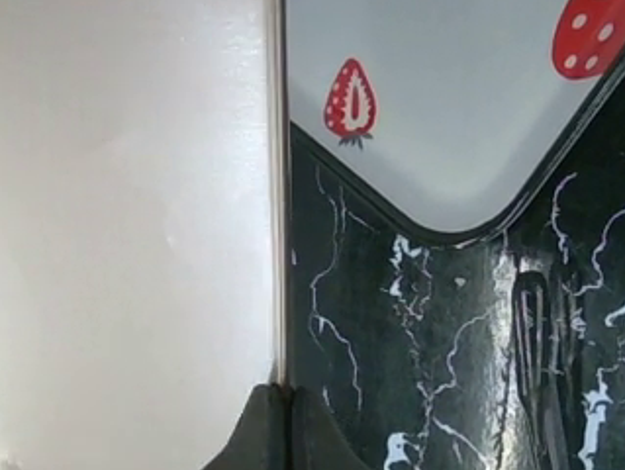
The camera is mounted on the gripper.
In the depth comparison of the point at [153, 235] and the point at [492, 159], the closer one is the point at [153, 235].
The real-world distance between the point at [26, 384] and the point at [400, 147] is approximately 10.6 inches.
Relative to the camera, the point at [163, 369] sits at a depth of 5.7 inches.
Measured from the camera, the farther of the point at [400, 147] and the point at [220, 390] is the point at [400, 147].
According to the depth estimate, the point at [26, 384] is 5.9 inches from the camera.
